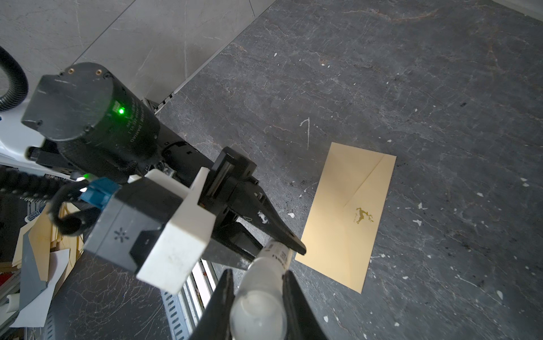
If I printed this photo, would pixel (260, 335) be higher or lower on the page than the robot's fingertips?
lower
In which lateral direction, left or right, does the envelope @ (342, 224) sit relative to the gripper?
right
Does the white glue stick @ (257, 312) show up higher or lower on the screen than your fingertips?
lower
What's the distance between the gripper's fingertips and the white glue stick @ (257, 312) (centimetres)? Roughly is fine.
approx. 2 centimetres
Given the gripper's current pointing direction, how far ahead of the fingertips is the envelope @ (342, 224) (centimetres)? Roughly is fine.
approx. 19 centimetres
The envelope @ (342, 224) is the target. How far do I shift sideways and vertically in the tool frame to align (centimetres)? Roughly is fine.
right by 15 centimetres, then down by 14 centimetres
